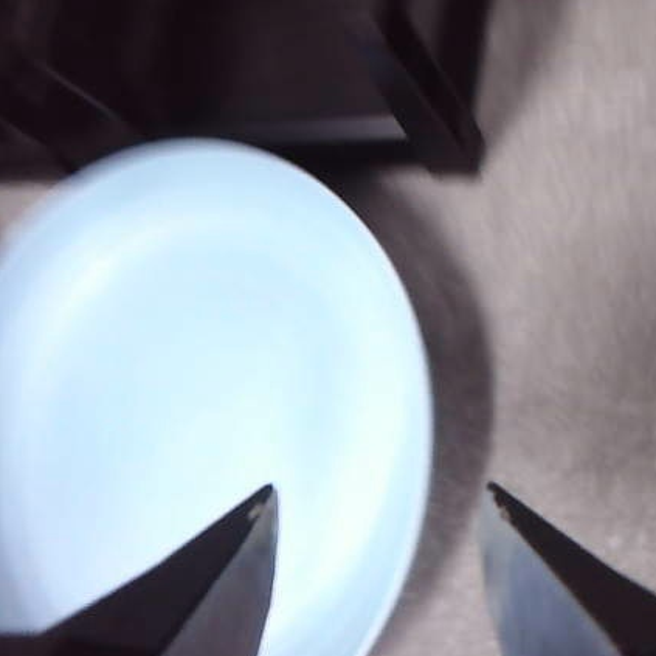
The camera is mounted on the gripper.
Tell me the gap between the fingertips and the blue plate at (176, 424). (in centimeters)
about 14.6 cm

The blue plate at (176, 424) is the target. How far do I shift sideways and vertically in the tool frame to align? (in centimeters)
7.5 cm to the left, then 4.1 cm down

